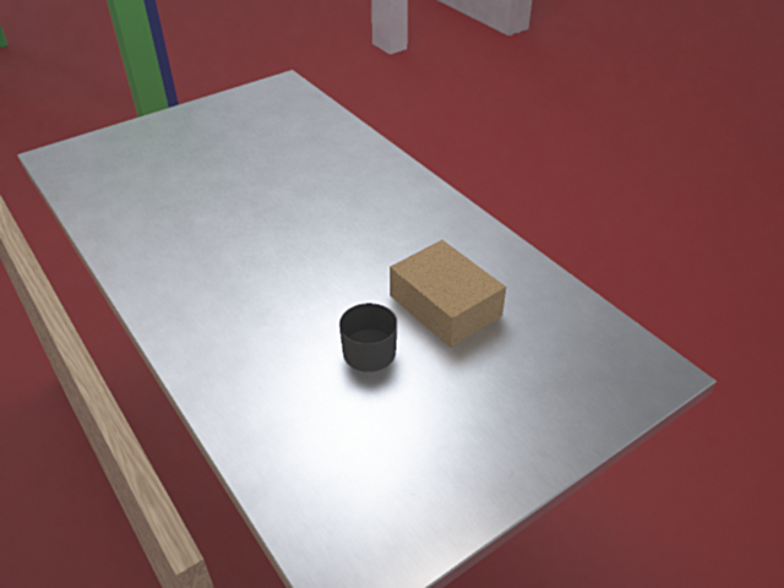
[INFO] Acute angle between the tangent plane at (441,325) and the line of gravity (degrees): 0
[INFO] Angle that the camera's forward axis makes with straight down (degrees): 47
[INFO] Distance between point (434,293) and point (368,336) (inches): 4.6
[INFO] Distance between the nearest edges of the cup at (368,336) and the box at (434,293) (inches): 2.2
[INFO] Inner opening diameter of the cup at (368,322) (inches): 3.2
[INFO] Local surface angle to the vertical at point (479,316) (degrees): 0
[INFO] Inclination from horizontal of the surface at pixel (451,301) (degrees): 0
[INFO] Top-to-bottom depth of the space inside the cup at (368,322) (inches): 2.1
